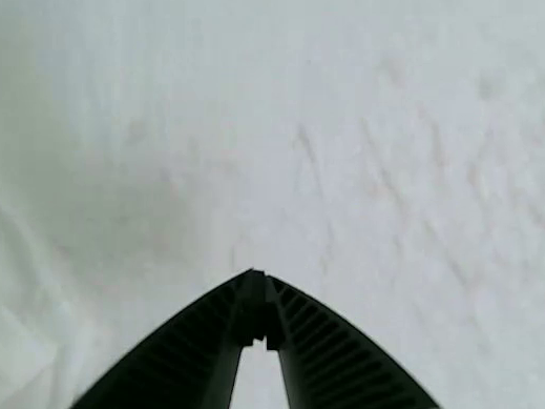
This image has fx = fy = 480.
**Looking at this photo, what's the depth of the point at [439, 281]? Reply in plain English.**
It's about 18.0 cm away.

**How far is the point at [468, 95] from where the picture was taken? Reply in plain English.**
Somewhere near 17.7 cm.

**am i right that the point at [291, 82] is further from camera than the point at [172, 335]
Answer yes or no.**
yes

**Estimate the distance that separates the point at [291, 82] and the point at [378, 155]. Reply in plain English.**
Approximately 4.3 cm.

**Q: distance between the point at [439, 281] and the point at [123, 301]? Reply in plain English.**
Straight line: 12.1 cm.

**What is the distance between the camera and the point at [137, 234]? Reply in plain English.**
Roughly 18.4 cm from the viewpoint.

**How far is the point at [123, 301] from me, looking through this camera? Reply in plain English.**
Close to 18.4 cm.

